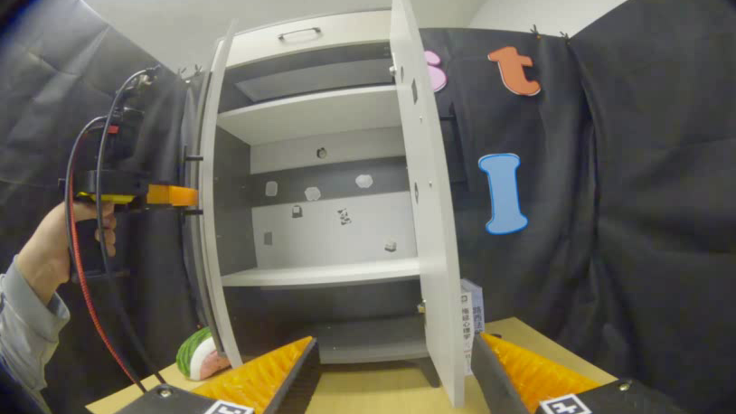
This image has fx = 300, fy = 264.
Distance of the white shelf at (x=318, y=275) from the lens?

Maybe 59.0 cm.

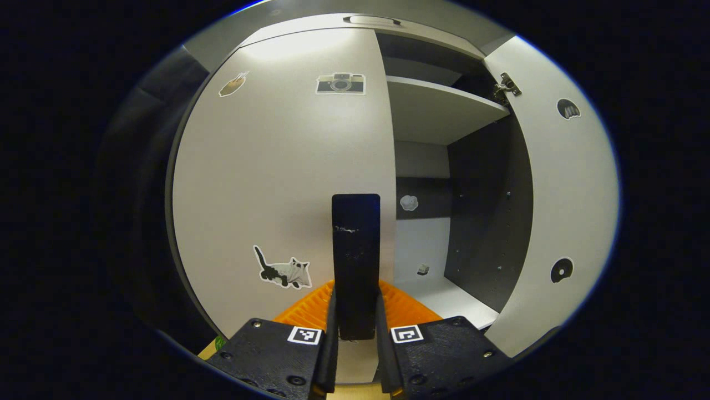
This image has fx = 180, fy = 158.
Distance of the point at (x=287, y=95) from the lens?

Maybe 13.6 cm.

